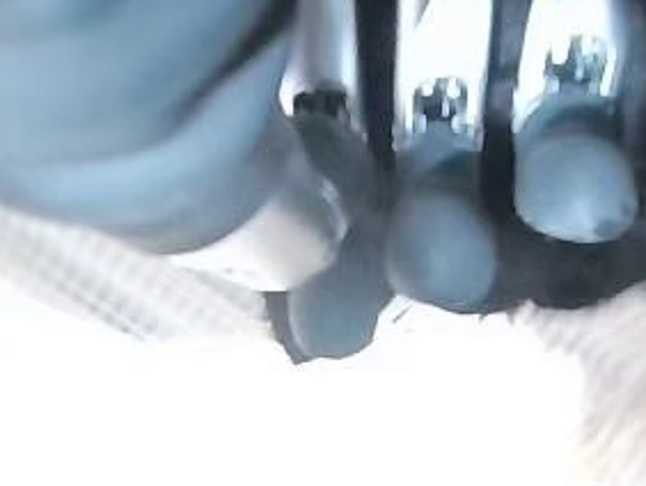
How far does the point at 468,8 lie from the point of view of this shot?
Approx. 11.2 centimeters

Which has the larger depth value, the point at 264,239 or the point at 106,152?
The point at 264,239

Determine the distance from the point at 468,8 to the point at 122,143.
Approx. 6.2 centimeters

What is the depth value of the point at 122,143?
Approx. 7.5 centimeters

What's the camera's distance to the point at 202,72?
Approx. 7.3 centimeters

